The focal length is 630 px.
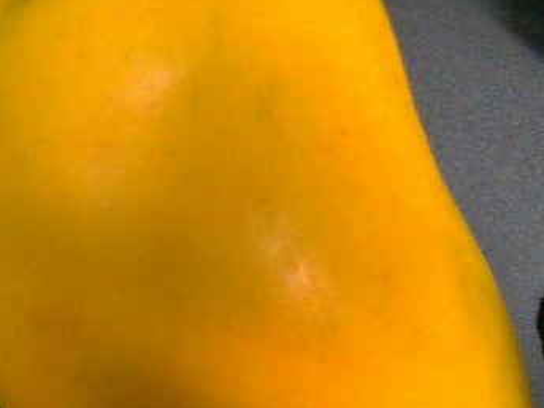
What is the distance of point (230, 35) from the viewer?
6.0 centimetres

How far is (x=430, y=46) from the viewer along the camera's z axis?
4.39 inches

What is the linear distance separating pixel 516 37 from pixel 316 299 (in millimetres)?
78

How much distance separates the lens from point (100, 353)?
0.060 m

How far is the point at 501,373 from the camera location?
73 millimetres

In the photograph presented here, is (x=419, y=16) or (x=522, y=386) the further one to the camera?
(x=419, y=16)

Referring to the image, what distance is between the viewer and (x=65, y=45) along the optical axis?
5.9 centimetres

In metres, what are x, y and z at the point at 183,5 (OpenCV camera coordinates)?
(-0.009, -0.019, 0.060)

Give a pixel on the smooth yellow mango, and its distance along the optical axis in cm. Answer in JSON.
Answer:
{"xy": [213, 194], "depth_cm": 6.0}

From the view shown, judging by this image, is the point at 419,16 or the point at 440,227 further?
the point at 419,16

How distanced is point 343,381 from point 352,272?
0.41 inches

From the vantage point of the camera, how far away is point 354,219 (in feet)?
0.211

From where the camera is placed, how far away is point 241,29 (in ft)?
0.199

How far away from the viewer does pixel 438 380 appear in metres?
0.067

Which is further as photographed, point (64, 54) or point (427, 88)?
point (427, 88)

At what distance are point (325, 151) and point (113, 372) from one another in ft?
0.097

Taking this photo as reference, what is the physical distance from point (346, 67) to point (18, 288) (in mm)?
40

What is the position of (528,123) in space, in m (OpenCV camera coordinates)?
(0.049, -0.016, 0.123)
